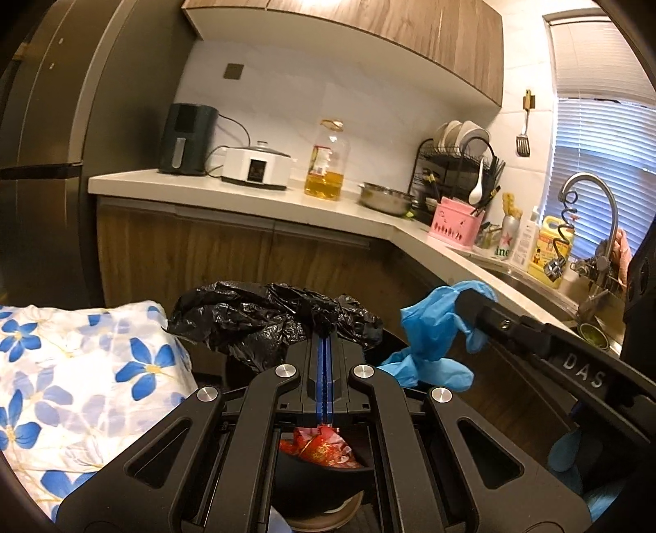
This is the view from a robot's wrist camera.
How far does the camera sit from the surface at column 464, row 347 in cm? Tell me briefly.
About 40.6cm from the camera.
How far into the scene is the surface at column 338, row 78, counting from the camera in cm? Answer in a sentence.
It's 102.3cm away.
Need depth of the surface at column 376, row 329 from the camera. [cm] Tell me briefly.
About 14.4cm from the camera.
